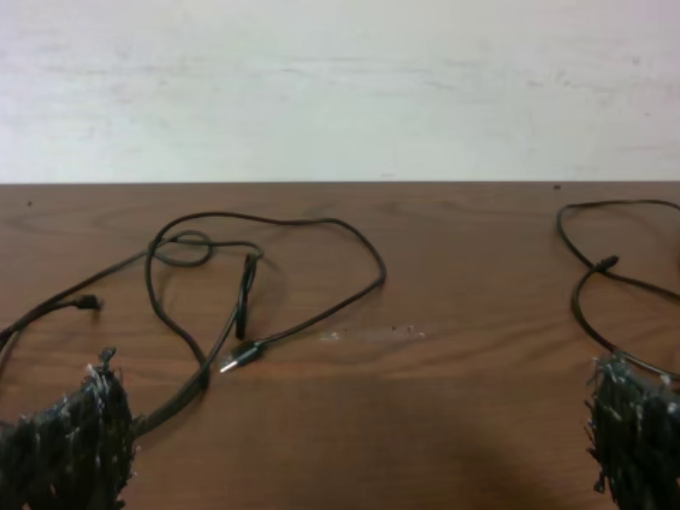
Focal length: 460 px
How much more distant than the spot at x=106, y=268 is the spot at x=326, y=98?
1) 10.3 inches 2) 5.1 inches
2)
How much more distant than the spot at x=458, y=403 is the spot at x=444, y=278?
1) 4.9 inches 2) 3.1 inches 3) 1.9 inches 4) 7.8 inches
1)
How much more distant than the spot at x=199, y=388 is the spot at x=639, y=139?
1) 6.8 inches 2) 11.7 inches
2)
What depth would a depth sensor at the camera report for the spot at x=77, y=264?
1) 17.5 inches 2) 37.5 inches 3) 8.2 inches 4) 3.8 inches
1)
